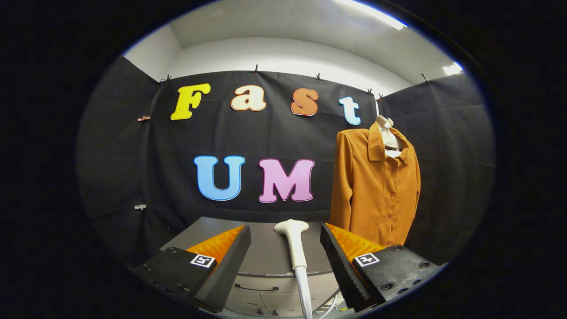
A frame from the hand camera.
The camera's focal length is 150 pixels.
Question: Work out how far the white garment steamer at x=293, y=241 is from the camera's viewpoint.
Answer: 32.3cm.

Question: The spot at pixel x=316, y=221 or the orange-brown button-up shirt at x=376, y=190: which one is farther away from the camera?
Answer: The spot at pixel x=316, y=221.

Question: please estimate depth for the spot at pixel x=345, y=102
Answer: 104.5cm.

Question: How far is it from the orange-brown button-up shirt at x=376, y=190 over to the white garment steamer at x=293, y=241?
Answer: 30.5cm.

